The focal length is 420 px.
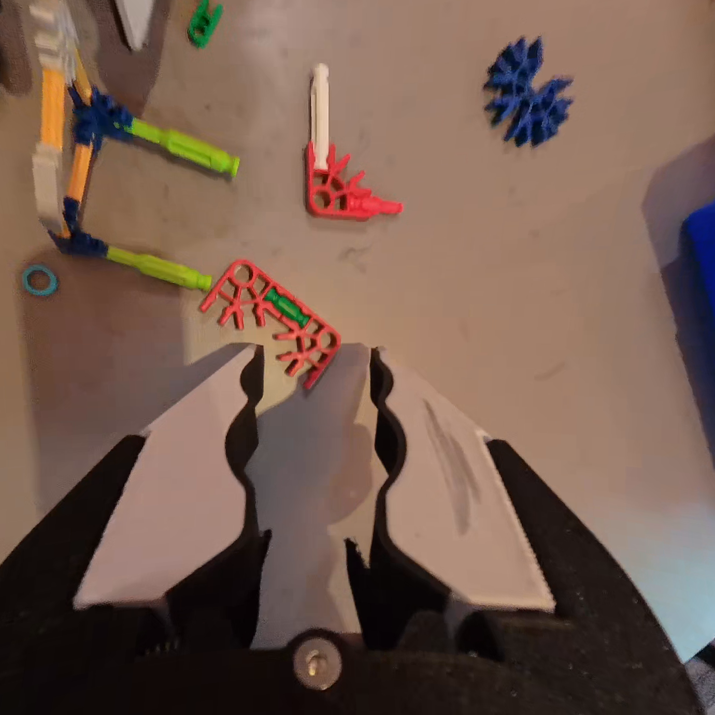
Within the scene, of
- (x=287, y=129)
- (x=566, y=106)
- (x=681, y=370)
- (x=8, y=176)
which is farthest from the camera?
(x=681, y=370)

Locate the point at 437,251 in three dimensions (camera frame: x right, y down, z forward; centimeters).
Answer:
(3.1, -4.1, 17.6)

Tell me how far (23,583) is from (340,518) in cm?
12.0

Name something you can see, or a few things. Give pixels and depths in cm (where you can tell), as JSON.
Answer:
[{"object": "blue snowflake connector", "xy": [526, 93], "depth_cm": 18.0}, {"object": "red double connector", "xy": [243, 287], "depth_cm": 14.6}, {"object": "assembly", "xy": [98, 117], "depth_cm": 12.8}, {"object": "red corner connector", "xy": [335, 189], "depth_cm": 16.0}, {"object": "teal ring", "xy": [39, 281]}]

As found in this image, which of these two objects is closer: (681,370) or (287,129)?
(287,129)

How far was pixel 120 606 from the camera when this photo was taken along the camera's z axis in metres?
0.055

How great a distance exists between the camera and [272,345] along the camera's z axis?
154 mm

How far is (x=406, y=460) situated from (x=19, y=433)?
12.7cm

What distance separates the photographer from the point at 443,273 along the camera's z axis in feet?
0.582

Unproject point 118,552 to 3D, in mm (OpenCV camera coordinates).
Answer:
(-40, 32, 63)

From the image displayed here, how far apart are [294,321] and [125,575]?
0.352 feet

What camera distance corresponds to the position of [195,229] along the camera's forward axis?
14.4 centimetres

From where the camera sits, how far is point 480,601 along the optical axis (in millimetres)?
61

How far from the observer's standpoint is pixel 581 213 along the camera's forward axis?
199 millimetres

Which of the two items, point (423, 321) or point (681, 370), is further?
point (681, 370)

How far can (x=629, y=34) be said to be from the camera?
0.204m

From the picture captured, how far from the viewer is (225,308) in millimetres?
148

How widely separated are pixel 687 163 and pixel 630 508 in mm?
165
